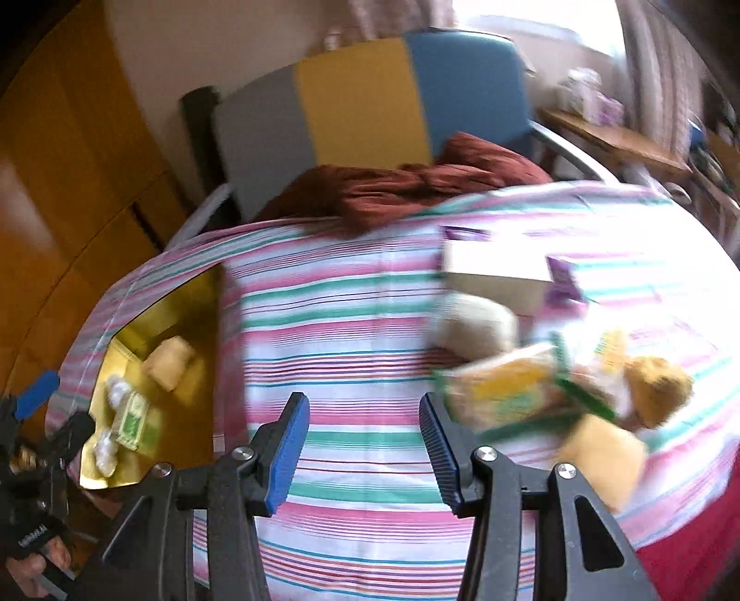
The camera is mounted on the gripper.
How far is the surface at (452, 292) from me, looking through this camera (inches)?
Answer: 9.4 in
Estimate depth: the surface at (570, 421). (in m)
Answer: 0.170 m
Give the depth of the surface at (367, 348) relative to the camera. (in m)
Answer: 0.263 m
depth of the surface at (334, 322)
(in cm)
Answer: 29.4 cm
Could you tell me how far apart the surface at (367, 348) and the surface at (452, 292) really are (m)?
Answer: 0.093 m
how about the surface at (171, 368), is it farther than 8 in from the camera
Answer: Yes
